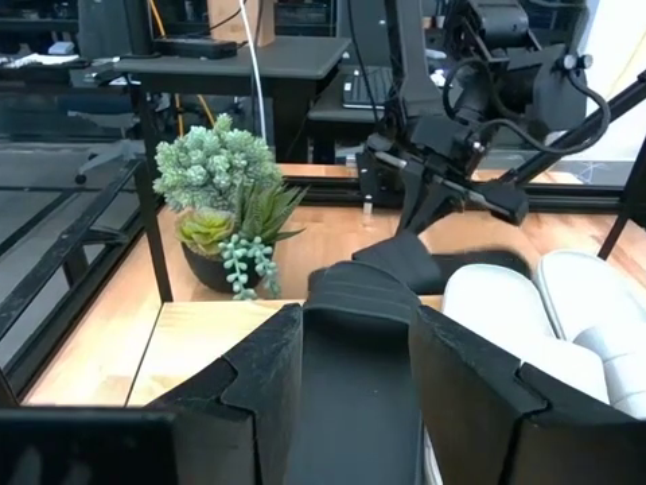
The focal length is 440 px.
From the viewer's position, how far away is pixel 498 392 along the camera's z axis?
6.4 cm

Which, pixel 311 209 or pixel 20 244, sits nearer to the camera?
pixel 311 209

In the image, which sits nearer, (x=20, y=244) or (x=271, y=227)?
(x=271, y=227)

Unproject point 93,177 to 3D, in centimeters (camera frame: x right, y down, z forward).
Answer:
(-158.8, -45.1, 298.2)

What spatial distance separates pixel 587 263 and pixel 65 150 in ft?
12.613

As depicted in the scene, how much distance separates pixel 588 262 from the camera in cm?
38.7

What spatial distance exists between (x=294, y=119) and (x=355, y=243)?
460mm

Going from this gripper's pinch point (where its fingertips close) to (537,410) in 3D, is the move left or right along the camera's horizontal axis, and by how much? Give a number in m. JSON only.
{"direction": "right", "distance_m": 0.020}

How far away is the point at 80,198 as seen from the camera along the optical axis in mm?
2696

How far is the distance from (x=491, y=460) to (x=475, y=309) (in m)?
0.297

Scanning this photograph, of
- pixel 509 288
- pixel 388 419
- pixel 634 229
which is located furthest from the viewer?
pixel 634 229

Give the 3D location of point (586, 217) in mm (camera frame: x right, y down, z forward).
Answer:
(403, -38, 669)

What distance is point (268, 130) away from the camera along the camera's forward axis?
96.6cm

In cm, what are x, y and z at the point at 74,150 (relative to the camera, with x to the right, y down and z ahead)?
(-195.6, -72.6, 339.0)

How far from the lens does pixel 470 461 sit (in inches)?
2.85

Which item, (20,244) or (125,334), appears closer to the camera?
(125,334)

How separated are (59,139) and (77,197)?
34.39 inches

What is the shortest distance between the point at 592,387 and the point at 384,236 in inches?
14.65

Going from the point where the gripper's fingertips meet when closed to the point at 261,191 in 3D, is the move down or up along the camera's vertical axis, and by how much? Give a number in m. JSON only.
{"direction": "up", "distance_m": 0.073}

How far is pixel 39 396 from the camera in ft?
1.142

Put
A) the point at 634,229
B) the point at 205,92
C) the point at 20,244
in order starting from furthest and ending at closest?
the point at 20,244 > the point at 205,92 > the point at 634,229

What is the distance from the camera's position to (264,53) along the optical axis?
1075 mm

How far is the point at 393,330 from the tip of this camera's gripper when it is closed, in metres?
0.193

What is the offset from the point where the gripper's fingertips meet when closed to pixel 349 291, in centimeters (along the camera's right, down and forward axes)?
(1.0, 1.5, 20.7)

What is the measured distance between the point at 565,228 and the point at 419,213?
0.290 m

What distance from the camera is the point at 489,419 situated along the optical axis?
0.217 feet

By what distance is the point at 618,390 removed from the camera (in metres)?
0.254
